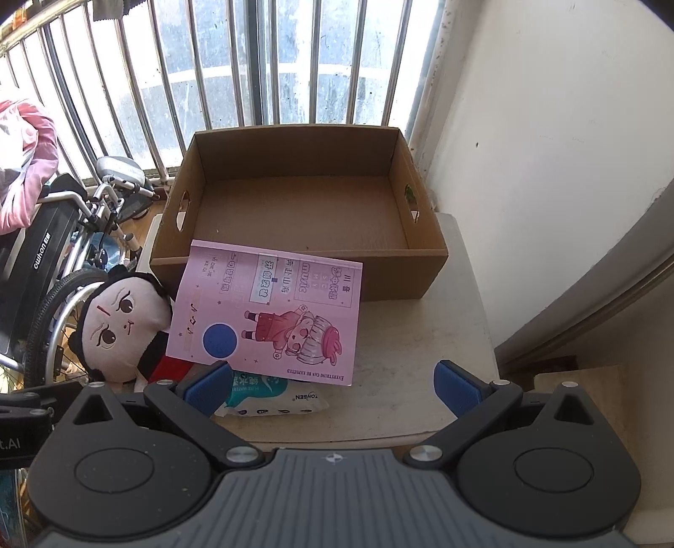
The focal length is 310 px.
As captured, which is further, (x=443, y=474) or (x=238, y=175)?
(x=238, y=175)

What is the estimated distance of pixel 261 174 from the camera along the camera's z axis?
53.4cm

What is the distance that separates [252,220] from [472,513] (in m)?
0.506

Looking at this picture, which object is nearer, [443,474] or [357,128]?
[443,474]

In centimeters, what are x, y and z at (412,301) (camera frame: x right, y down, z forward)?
(10.9, 1.6, 45.0)

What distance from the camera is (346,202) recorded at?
0.523 metres

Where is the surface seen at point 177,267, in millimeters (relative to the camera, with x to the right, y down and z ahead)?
(-182, -25, 324)

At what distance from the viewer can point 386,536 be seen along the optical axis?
0.119 ft

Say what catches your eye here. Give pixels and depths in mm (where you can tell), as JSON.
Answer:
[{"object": "empty cardboard box", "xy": [303, 202], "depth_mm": 517}, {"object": "plush doll", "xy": [118, 329]}, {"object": "wheelchair", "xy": [55, 253]}, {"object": "small beige table", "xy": [413, 337]}, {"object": "tissue pack", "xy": [274, 396]}, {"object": "pink notebook", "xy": [270, 312]}]

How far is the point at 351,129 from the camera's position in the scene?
1.533 ft

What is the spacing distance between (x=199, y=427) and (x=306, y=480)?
3.2 centimetres

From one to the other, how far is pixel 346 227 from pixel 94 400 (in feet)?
1.506

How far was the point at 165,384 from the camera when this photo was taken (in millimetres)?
85

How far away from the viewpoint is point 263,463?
5.5 cm

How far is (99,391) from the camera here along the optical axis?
6.9 cm

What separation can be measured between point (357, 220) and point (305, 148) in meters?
0.154

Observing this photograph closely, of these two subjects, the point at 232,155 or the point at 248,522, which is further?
the point at 232,155

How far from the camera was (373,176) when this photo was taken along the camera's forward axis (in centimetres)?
55.5
